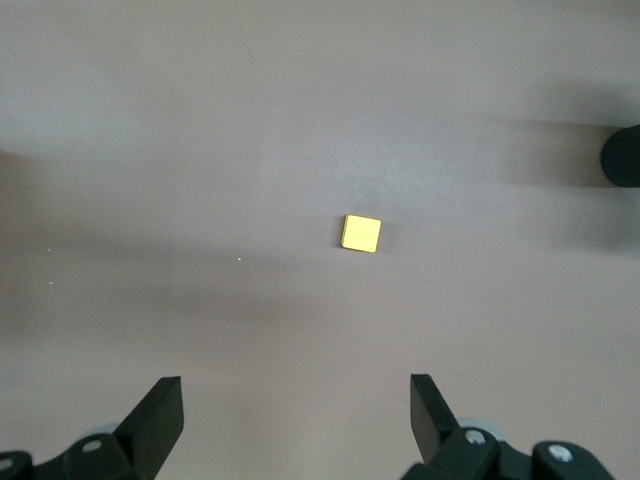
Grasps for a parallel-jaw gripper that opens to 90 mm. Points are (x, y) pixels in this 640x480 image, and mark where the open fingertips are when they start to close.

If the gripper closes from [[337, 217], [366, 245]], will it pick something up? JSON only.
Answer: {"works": false, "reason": "finger_hits_object"}

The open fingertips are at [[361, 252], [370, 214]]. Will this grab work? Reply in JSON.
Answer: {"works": true}

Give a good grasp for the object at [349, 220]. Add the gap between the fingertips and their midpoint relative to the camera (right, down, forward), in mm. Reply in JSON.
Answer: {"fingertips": [[336, 228], [381, 236]], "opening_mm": 72, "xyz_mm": [58, -14, 615]}

